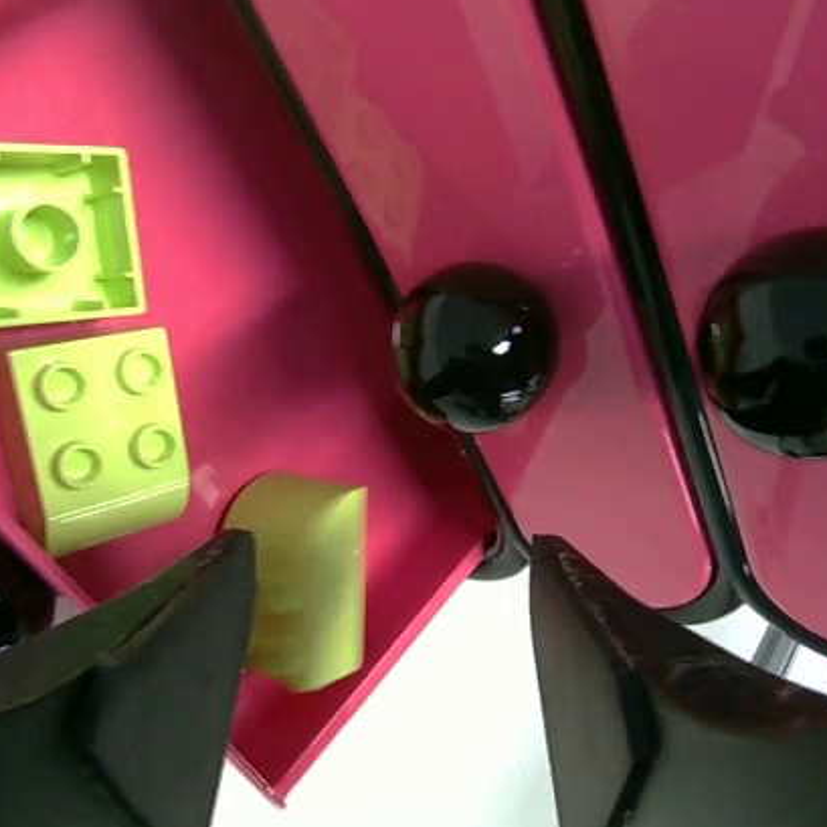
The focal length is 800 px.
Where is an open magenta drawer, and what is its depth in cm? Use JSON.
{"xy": [251, 292], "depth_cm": 19.9}
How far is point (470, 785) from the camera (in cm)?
31.0
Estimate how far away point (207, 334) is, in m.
0.194
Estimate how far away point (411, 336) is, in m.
0.136
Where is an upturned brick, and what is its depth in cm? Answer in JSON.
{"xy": [23, 235], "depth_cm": 14.3}
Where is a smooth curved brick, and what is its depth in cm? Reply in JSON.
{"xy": [296, 577], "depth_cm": 17.4}
